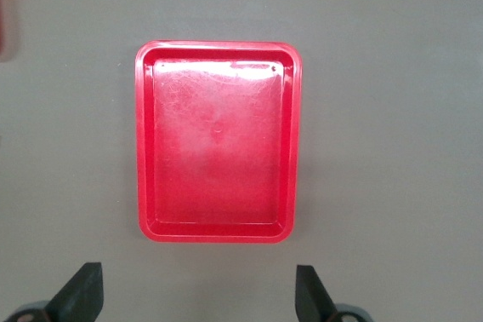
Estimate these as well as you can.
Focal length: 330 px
Please tell me the depth of the tray at x=218, y=101 as seen from the camera. Answer in mm. Tell me briefly.
553mm.
For a 500mm opening, is the tray at x=218, y=101 narrow enough?
Yes
